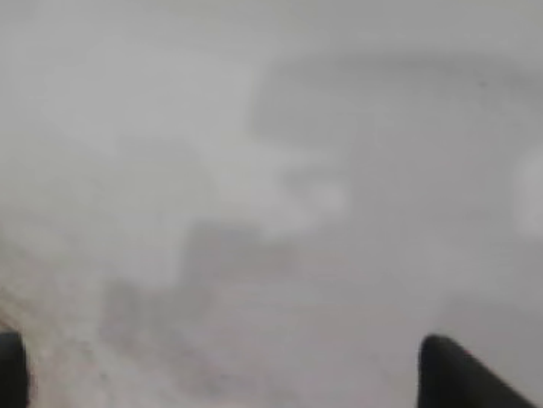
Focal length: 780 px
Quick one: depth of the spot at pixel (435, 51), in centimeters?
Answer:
Around 23.1 cm.
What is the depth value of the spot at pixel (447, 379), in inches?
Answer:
Around 4.2 in.
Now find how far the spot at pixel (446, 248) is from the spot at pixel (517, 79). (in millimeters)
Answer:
Around 52 mm.
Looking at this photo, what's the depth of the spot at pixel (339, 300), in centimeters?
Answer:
Around 23.5 cm.
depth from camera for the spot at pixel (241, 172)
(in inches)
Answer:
Around 9.5 in.
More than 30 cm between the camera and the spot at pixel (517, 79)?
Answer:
No.
